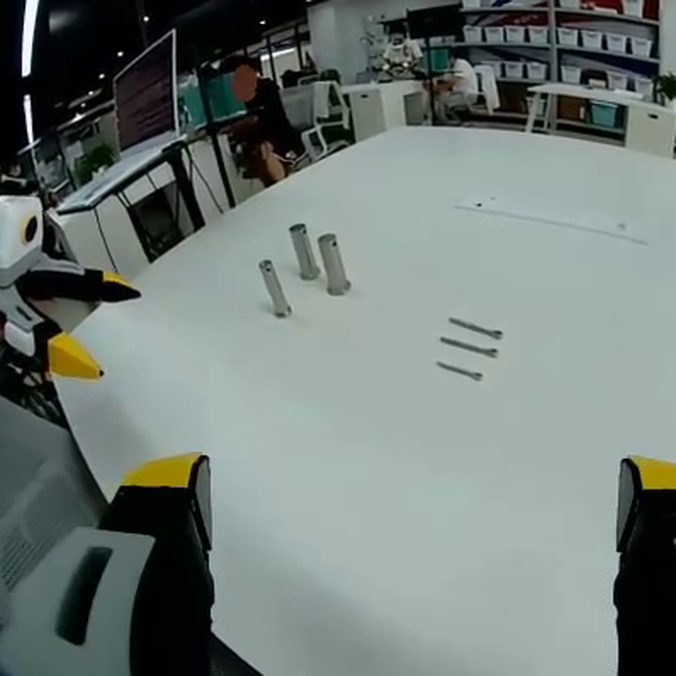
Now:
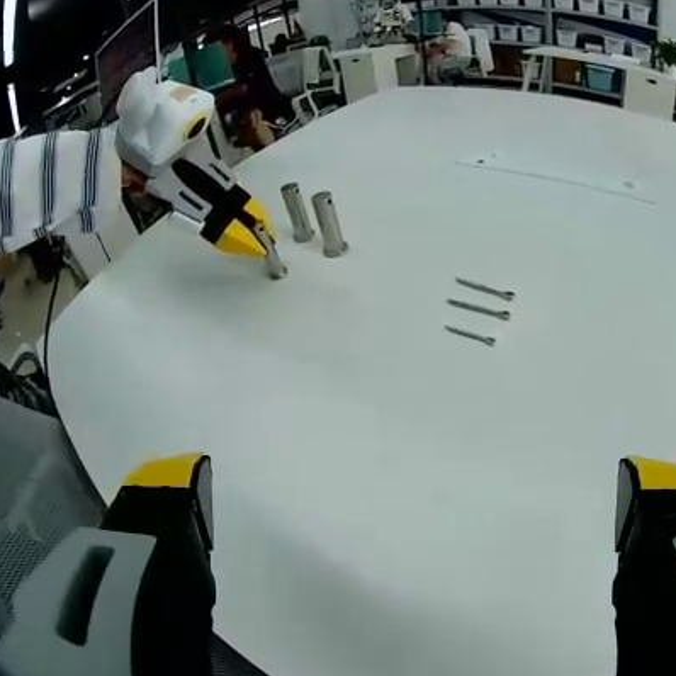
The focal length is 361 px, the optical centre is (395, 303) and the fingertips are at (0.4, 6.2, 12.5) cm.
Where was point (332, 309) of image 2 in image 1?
[333, 344]
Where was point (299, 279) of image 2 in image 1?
[304, 315]
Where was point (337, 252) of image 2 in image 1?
[340, 290]
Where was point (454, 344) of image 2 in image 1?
[445, 379]
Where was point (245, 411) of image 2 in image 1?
[247, 433]
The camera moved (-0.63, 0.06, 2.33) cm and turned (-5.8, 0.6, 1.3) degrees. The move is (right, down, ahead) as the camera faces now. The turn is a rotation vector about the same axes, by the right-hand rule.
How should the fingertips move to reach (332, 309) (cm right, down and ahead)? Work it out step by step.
In image 1: (333, 344)
Lens distortion: small
Without the rotation = (333, 344) rotated by (5.8, -0.6, -1.3) degrees = (330, 309)
Parallax in x = 330 − 332 = -2 px, too small to triangulate
Estimated depth ≈ 30.0 cm
Right of the camera = (x − centre x) × depth ÷ focal length = (332 − 395) × 30.0 ÷ 361 = -5.2 cm
Down from the camera = (y − centre y) × depth ÷ focal length = (309 − 303) × 30.0 ÷ 361 = 0.5 cm
Offset = (right, down, depth) − fingertips = (-5.2, 0.5, 30.0) − (0.4, 6.2, 12.5) = (-5.6, -5.7, 17.5) cm
Between the fingers? no
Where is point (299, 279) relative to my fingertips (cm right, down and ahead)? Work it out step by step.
In image 1: (304, 315)
Lens distortion: small
Without the rotation = (304, 315) rotated by (5.8, -0.6, -1.3) degrees = (300, 281)
Parallax in y = 281 − 279 = 2 px, too small to triangulate
Estimated depth ≈ 33.7 cm
Right of the camera ≈ -9.2 cm
Down from the camera ≈ -2.3 cm
Offset = (right, down, depth) − fingertips = (-9.2, -2.3, 33.7) − (0.4, 6.2, 12.5) = (-9.6, -8.5, 21.2) cm
Between the fingers? no
